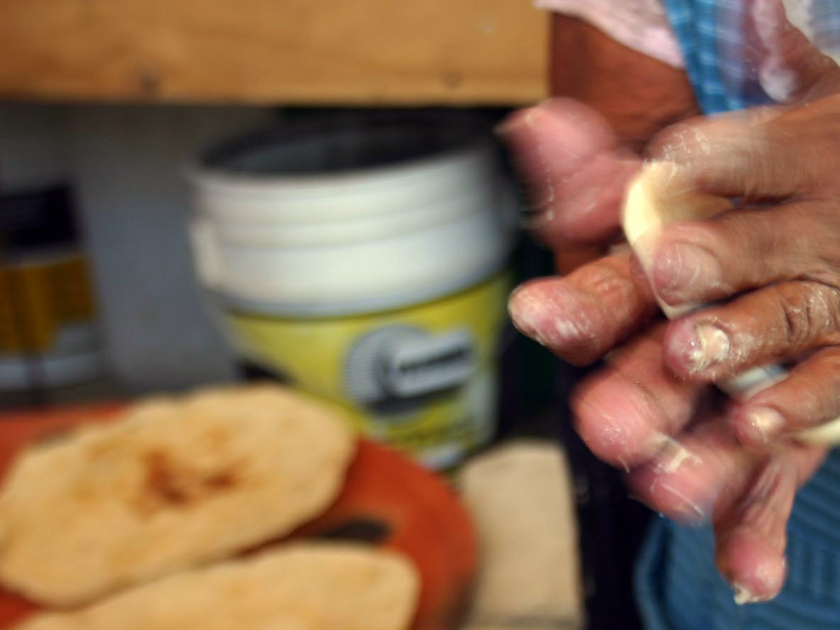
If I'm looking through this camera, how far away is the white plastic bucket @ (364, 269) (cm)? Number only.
151.9
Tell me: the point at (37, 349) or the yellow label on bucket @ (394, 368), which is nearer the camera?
yellow label on bucket @ (394, 368)
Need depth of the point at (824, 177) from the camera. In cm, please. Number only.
76.3
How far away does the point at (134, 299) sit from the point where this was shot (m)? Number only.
2.069
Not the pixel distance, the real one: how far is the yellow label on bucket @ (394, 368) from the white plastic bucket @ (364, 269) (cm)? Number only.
9.5
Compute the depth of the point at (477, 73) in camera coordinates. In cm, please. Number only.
146.7
